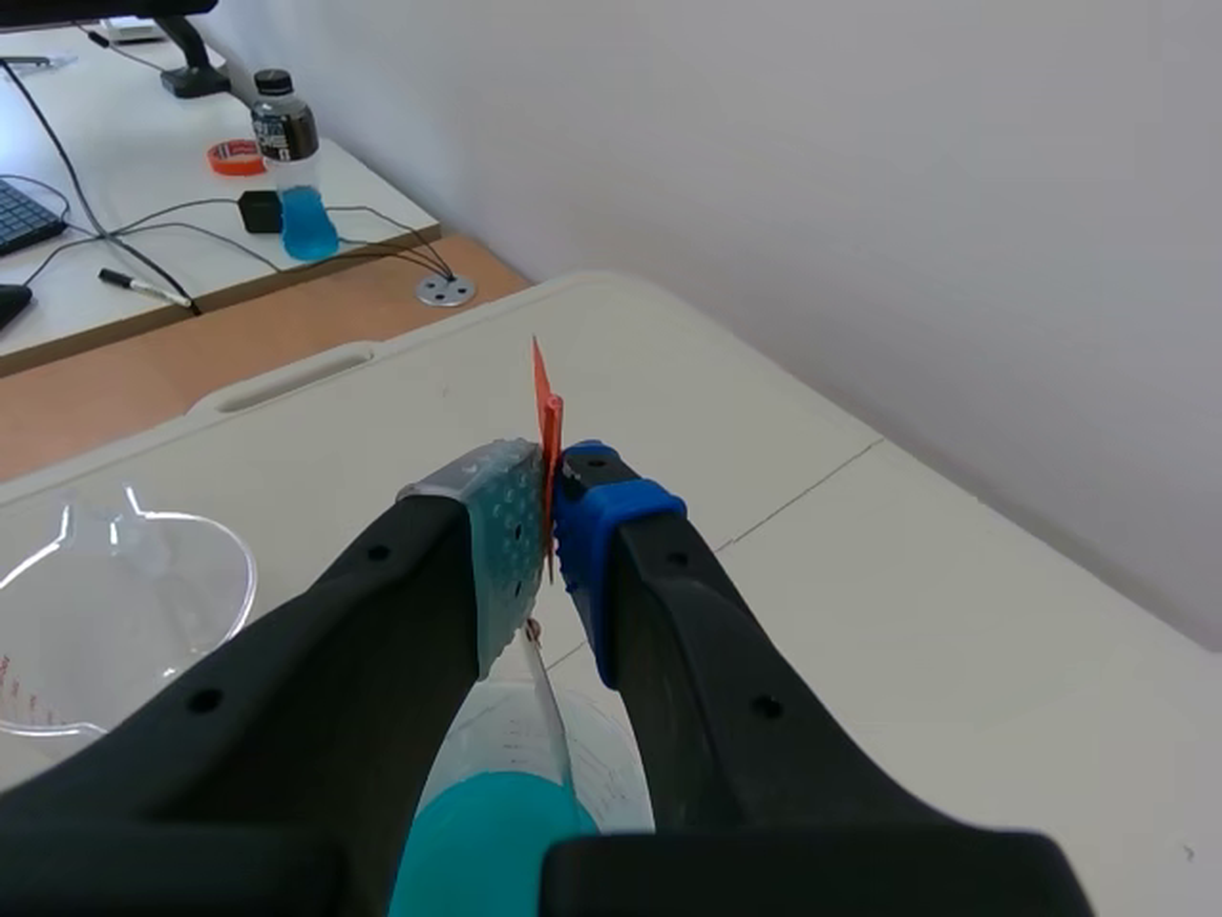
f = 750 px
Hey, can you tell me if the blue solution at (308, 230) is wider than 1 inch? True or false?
True

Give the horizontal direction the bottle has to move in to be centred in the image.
Right

